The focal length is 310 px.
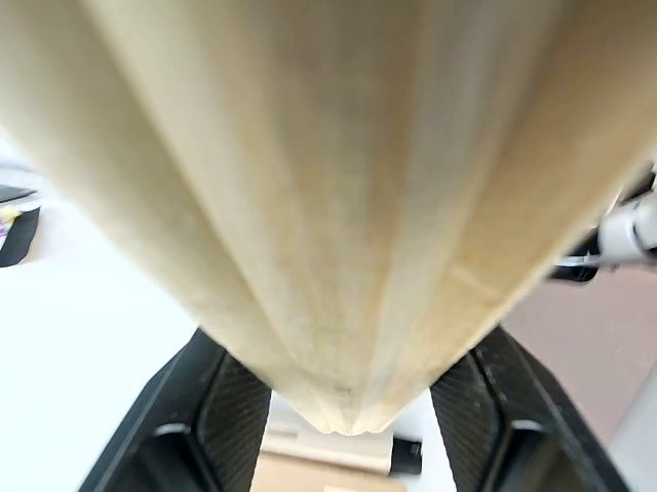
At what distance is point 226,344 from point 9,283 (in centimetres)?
59.3

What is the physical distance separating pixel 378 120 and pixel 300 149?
11 mm

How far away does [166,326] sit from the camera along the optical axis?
41.6cm

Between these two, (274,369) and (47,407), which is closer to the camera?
(274,369)

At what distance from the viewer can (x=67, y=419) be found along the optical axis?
0.289m

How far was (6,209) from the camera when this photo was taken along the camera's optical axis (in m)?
0.625

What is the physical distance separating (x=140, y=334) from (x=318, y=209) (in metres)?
0.439

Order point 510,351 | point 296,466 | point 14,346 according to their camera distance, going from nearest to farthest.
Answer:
point 510,351, point 296,466, point 14,346

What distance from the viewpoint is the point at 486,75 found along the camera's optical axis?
39 mm

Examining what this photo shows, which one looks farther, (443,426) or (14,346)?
(14,346)

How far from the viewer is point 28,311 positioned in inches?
15.93

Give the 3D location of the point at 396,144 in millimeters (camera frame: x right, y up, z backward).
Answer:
(8, 17, -42)

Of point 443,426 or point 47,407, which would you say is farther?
point 47,407

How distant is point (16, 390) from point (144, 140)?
419 millimetres

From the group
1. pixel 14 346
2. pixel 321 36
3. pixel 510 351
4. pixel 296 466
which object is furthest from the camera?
pixel 14 346

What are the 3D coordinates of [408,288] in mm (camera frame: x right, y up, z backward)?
(12, -4, -55)

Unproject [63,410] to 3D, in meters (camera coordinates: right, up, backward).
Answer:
(-0.264, -0.139, -0.297)

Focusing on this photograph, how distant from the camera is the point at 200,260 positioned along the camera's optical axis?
0.180 ft

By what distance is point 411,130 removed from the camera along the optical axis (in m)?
0.041

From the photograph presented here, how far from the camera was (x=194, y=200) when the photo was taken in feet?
0.160

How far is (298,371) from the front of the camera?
68 millimetres

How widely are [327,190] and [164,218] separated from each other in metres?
0.027
